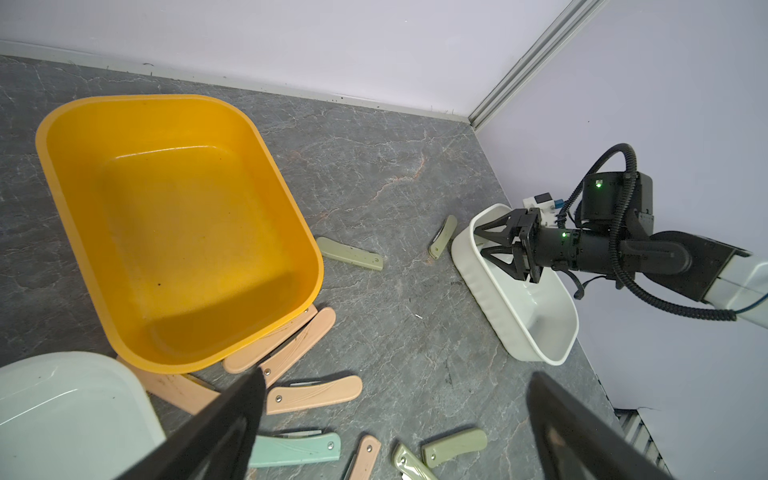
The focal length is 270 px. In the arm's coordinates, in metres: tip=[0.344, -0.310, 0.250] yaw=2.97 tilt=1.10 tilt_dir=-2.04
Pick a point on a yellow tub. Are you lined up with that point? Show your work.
Yellow tub: at (193, 242)
Spot straight below the gripper: (273, 404)
Offset right in the picture ≈ -0.110 m
Offset up in the picture ≈ 0.139 m
Picture right, in the arm's axes = (cos(yaw), sin(yaw)) = (cos(2.97), sin(2.97)) = (-0.985, 0.171)
Picture up, in the arm's axes = (-sin(yaw), cos(yaw)) = (-0.171, -0.985)
Move = offset right × picture right + offset up × picture up = -0.110 × (-0.985, 0.171) + 0.139 × (-0.171, -0.985) = (0.085, -0.156) m
Target = tip + move = (0.344, -0.310) + (0.085, -0.156) = (0.429, -0.466) m
Length of the move = √(0.085² + (-0.156)²) = 0.178 m
Lined up (within 0.02 m)? 0.178 ≥ 0.02, so no
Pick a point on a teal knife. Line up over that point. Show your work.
Teal knife: at (300, 447)
Spot straight below the gripper: (273, 404)
Offset right in the picture ≈ 0.030 m
Offset up in the picture ≈ -0.032 m
Picture right, in the arm's axes = (cos(yaw), sin(yaw)) = (cos(2.97), sin(2.97)) = (-0.985, 0.171)
Picture up, in the arm's axes = (-sin(yaw), cos(yaw)) = (-0.171, -0.985)
Move = offset right × picture right + offset up × picture up = 0.030 × (-0.985, 0.171) + (-0.032) × (-0.171, -0.985) = (-0.024, 0.037) m
Target = tip + move = (0.344, -0.310) + (-0.024, 0.037) = (0.320, -0.273) m
Length of the move = √((-0.024)² + 0.037²) = 0.044 m
Lined up to begin with (within 0.02 m)? 0.044 ≥ 0.02, so no
